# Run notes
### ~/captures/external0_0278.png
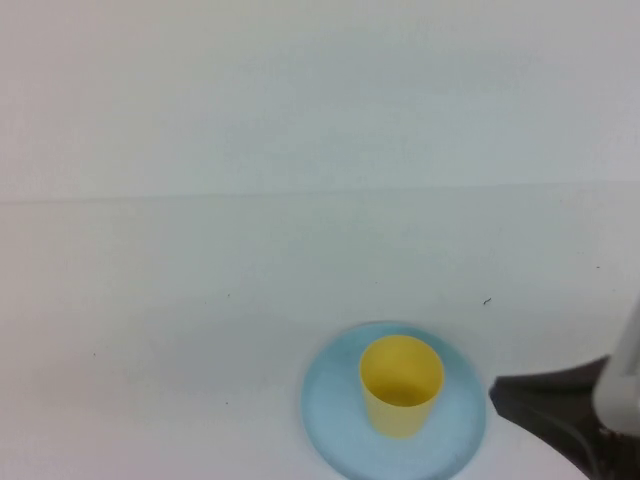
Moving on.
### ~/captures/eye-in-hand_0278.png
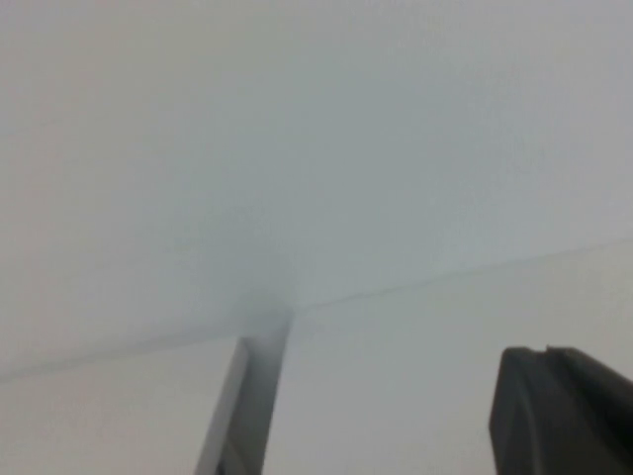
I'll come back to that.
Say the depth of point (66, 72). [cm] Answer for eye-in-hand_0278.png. 56.8 centimeters
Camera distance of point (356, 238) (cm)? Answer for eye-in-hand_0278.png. 60.4 centimeters
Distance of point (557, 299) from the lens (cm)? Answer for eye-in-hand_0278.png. 53.8 centimeters
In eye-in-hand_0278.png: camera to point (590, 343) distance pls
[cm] 47.9 centimeters
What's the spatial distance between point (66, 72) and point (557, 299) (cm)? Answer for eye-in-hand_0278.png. 49.7 centimeters
